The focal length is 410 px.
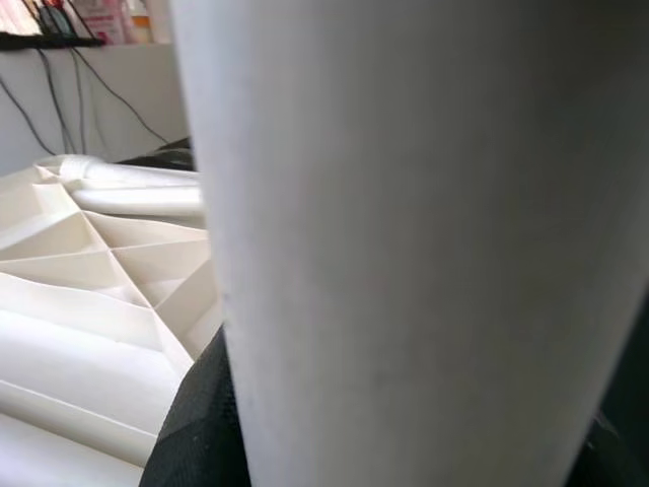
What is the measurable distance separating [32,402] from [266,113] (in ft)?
0.586

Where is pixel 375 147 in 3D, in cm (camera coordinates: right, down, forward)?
(0.5, -1.0, 4.5)

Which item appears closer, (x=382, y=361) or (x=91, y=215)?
(x=382, y=361)

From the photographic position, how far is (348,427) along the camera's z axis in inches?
2.30

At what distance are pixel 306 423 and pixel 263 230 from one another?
3.0cm

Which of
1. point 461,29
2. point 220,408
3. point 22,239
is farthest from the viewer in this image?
point 22,239

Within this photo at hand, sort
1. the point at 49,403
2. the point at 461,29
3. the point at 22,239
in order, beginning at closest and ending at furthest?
1. the point at 461,29
2. the point at 49,403
3. the point at 22,239

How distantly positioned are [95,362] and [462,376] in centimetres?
17.6

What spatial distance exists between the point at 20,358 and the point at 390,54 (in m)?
0.217

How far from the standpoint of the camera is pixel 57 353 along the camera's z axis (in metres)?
0.185

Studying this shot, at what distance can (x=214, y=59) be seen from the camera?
46 millimetres

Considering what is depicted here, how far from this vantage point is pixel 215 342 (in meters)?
0.072

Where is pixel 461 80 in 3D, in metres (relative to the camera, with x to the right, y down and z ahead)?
(0.014, -0.016, 0.041)

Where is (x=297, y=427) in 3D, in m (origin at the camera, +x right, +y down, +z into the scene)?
(-0.004, 0.028, 0.061)

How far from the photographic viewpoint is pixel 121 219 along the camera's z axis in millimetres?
294

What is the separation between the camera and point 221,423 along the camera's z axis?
0.209ft

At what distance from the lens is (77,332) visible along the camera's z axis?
195 millimetres

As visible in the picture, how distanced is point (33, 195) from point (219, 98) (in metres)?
0.345

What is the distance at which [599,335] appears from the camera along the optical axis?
0.062 metres

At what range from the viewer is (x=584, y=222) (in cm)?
4.9

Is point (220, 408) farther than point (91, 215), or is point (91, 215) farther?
point (91, 215)

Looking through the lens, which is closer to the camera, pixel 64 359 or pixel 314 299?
pixel 314 299

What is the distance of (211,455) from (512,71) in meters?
0.063
